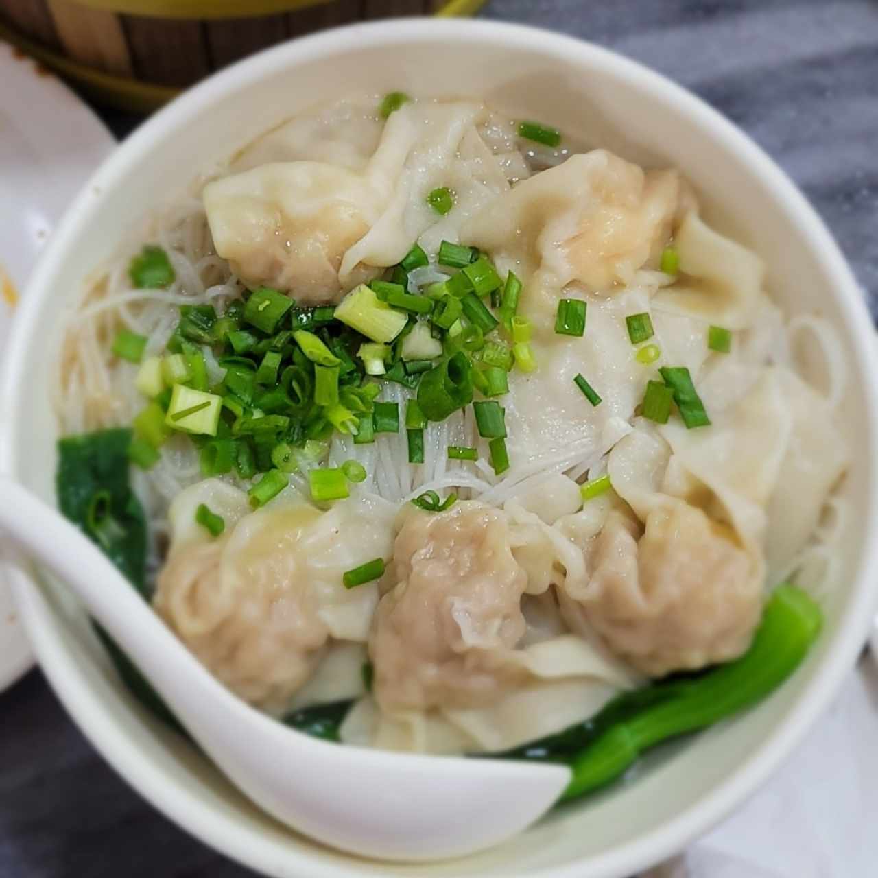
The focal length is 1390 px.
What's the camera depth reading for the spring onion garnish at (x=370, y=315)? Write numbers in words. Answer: two hundred eighty-one millimetres
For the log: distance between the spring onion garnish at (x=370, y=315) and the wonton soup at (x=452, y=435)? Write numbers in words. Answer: thirty-one millimetres
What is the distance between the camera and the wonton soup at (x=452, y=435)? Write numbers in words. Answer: two hundred eighty-nine millimetres
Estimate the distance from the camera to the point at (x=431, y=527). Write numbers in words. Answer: two hundred seventy-three millimetres
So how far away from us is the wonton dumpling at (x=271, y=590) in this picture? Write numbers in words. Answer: two hundred seventy millimetres
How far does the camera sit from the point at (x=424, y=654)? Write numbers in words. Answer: two hundred sixty-seven millimetres
